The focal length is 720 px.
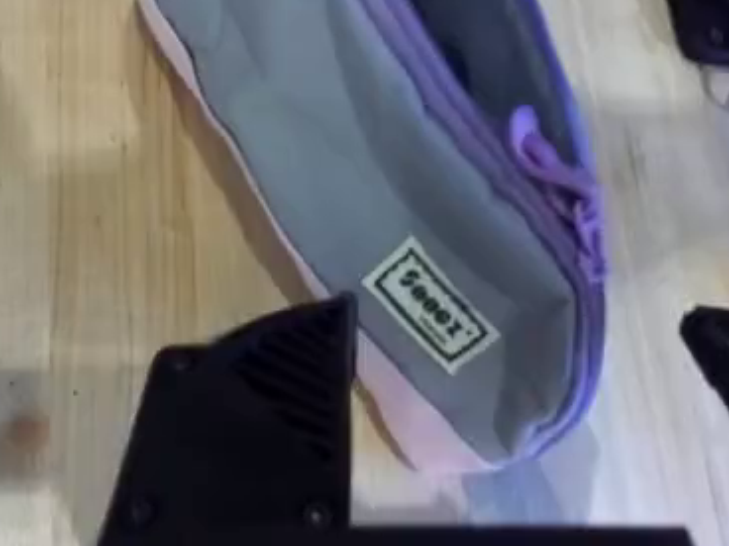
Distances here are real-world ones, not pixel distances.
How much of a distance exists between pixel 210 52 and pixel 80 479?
0.438 feet

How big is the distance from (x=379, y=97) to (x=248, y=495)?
4.43 inches

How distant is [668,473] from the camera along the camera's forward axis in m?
0.289

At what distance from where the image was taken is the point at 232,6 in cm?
20.9

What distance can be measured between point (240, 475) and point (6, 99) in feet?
0.588

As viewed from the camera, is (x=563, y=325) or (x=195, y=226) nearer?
(x=563, y=325)

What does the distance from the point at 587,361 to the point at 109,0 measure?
20.4 centimetres

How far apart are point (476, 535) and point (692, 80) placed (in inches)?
12.94

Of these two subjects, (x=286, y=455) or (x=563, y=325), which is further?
(x=563, y=325)

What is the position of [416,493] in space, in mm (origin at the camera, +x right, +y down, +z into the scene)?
(18, 76, 249)

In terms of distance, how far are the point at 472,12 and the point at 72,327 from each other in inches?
6.31

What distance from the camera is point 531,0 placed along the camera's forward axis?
21.6 centimetres

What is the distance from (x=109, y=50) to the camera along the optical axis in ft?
0.830

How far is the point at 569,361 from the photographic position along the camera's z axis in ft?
0.647

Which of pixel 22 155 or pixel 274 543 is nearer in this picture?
pixel 274 543

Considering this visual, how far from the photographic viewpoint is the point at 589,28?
1.128ft

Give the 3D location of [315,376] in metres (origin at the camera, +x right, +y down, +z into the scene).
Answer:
(-0.009, 0.019, 0.134)

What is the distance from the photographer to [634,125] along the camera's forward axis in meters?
0.337

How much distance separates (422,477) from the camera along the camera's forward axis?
0.826 ft

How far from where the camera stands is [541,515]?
264 millimetres

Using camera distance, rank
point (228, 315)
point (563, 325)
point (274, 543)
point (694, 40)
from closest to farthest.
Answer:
1. point (274, 543)
2. point (563, 325)
3. point (228, 315)
4. point (694, 40)

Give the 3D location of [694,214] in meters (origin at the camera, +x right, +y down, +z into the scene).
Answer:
(0.152, -0.027, 0.335)

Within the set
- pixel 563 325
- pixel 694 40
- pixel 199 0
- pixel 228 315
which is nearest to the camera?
pixel 563 325
